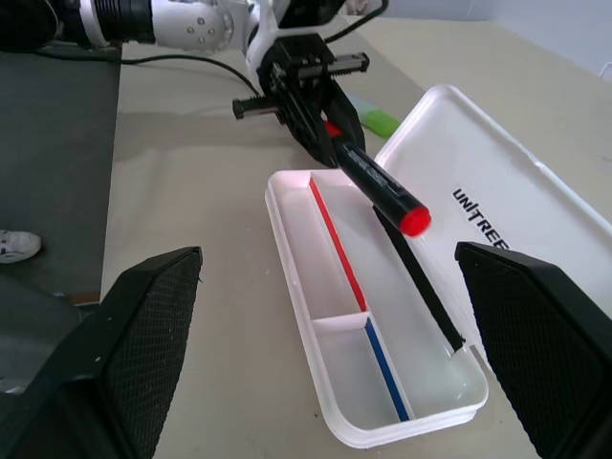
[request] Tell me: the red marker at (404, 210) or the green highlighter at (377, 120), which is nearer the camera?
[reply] the red marker
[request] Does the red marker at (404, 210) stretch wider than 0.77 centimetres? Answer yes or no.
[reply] yes
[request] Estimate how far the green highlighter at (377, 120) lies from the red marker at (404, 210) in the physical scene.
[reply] 23.7 centimetres
